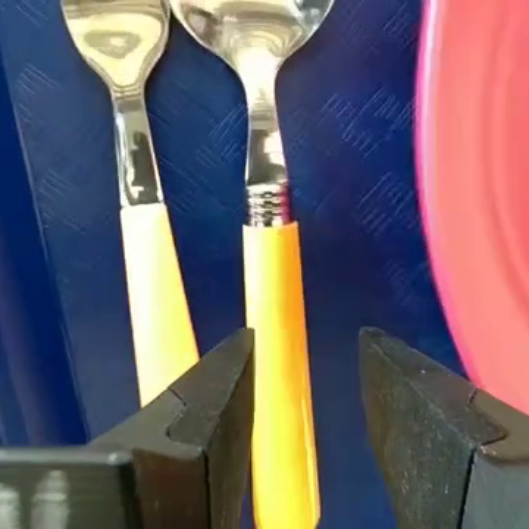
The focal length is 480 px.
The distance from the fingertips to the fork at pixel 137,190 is 5.5 cm.
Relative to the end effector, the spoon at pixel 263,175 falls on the left.
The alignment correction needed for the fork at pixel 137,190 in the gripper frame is 4.1 cm left and 3.5 cm up.
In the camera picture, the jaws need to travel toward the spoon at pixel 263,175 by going up.
